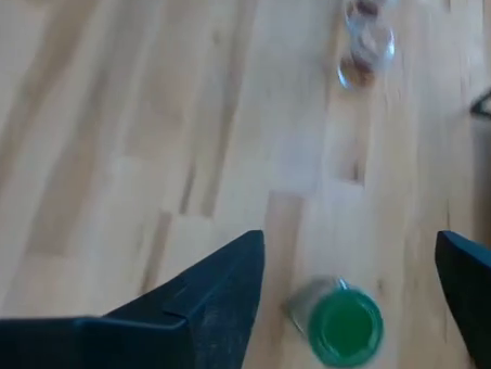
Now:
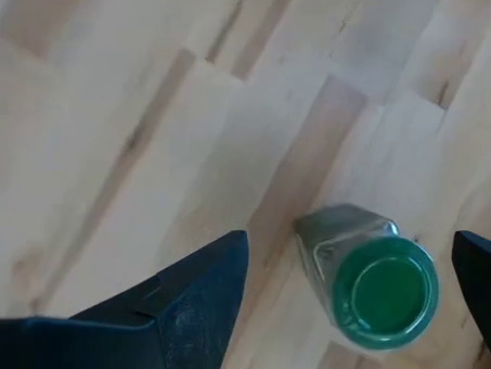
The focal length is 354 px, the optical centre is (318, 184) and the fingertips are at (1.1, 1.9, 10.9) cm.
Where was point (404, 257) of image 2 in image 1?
[350, 300]
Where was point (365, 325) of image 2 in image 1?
[338, 355]
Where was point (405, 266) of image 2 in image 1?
[355, 307]
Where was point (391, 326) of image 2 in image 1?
[356, 349]
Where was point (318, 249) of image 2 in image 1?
[298, 316]
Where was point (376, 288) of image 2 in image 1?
[338, 327]
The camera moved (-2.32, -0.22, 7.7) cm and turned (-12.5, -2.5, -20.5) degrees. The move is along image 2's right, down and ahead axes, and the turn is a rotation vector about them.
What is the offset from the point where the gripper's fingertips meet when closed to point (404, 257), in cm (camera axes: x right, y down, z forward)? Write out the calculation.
Same point in image 1: (350, 300)
Lens distortion: small
With the camera's turn undone = (350, 300) rotated by (12.5, 2.5, 20.5) degrees = (336, 227)
Disparity in x = 336 − 404 = -68 px
Pixels from centre = 336 − 318 = 18 px
Depth = (focal length × move right − pixels from centre × move ahead) / disparity = (354 × (-2.32) − 18 × 7.7) / (-68) = (-821.28 − 138.6) / (-68) = -959.88 / (-68) = 14.1 cm
Right of the camera = (x − centre x) × depth / focal length = (404 − 318) × 14.1 / 354 = 3.4 cm
Down from the camera = (y − centre y) × depth / focal length = (257 − 184) × 14.1 / 354 = 2.9 cm
From the fingertips = (right, down, depth) − fingertips = (3.4, 2.9, 14.1) − (1.1, 1.9, 10.9) = (2.3, 1.0, 3.2) cm
Between the fingers? no
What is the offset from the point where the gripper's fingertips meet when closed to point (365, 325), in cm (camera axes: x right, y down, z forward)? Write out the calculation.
Same point in image 1: (338, 355)
Lens distortion: small
With the camera's turn undone = (338, 355) rotated by (12.5, 2.5, 20.5) degrees = (308, 268)
Disparity in x = 308 − 365 = -57 px
Pixels from centre = 308 − 318 = -10 px
Depth = (focal length × move right − pixels from centre × move ahead) / disparity = (354 × (-2.32) − (-10) × 7.7) / (-57) = (-821.28 − (-77)) / (-57) = -744.28 / (-57) = 13.1 cm
Right of the camera = (x − centre x) × depth / focal length = (365 − 318) × 13.1 / 354 = 1.7 cm
Down from the camera = (y − centre y) × depth / focal length = (325 − 184) × 13.1 / 354 = 5.2 cm
From the fingertips = (right, down, depth) − fingertips = (1.7, 5.2, 13.1) − (1.1, 1.9, 10.9) = (0.6, 3.3, 2.2) cm
Between the fingers? no
